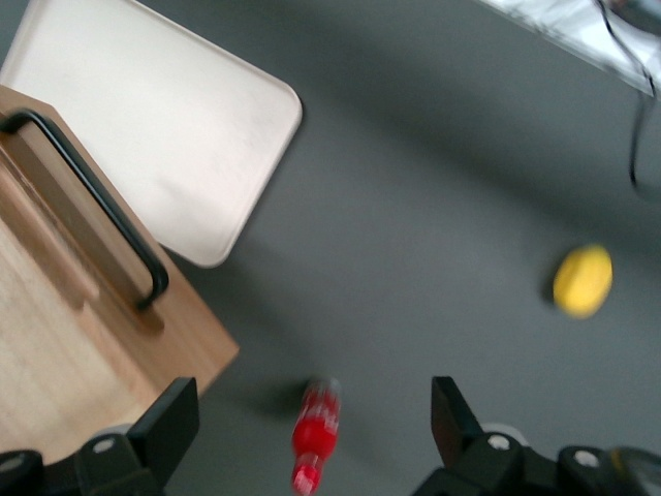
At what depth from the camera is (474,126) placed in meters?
0.528

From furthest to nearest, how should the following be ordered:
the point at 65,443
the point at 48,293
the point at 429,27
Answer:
the point at 429,27 > the point at 65,443 > the point at 48,293

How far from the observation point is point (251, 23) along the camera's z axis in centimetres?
52.7

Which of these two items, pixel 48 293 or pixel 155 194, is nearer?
pixel 48 293

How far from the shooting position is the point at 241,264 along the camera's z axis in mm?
558

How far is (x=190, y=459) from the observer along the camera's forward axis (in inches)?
23.23

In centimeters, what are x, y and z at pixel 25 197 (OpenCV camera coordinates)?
(-20.0, -3.3, 25.4)

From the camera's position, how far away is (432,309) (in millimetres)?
553

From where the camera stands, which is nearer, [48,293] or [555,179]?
[48,293]

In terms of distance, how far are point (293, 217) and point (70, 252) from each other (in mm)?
320

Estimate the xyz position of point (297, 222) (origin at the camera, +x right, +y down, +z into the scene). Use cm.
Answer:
(-5.1, -3.6, 55.0)

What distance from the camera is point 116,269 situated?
0.922ft

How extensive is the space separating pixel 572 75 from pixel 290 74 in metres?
0.372

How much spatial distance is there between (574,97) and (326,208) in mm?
358

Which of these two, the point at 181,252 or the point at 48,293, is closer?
the point at 48,293

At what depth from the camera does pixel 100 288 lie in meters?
0.254

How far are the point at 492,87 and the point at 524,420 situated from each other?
18.28 inches

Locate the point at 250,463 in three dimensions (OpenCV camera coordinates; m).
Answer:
(-0.126, 0.319, 0.586)

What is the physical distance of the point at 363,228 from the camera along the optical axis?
0.547 metres

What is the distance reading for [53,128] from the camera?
0.270 metres

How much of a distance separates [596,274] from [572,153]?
16.3 cm

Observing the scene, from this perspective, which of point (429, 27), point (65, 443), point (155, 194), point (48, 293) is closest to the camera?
point (48, 293)

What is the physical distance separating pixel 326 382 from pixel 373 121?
1.199 feet
